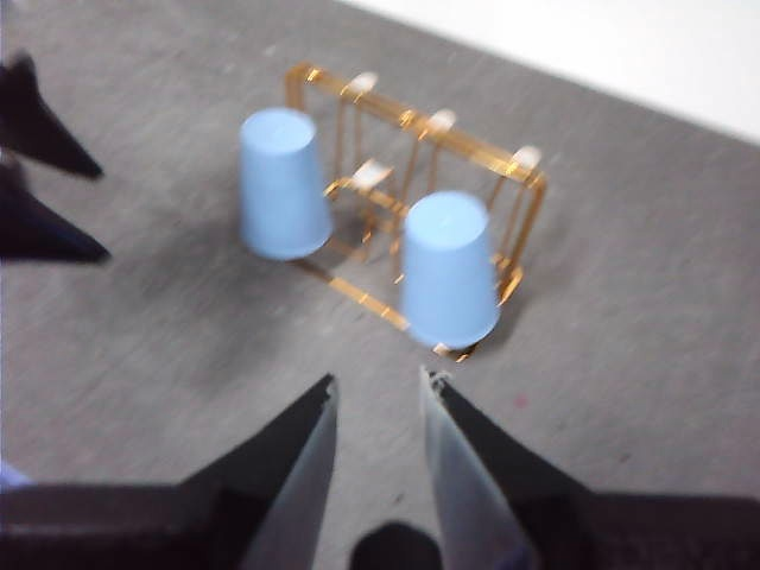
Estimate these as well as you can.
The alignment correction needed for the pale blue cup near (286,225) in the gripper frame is 8.3 cm to the left and 4.1 cm down.
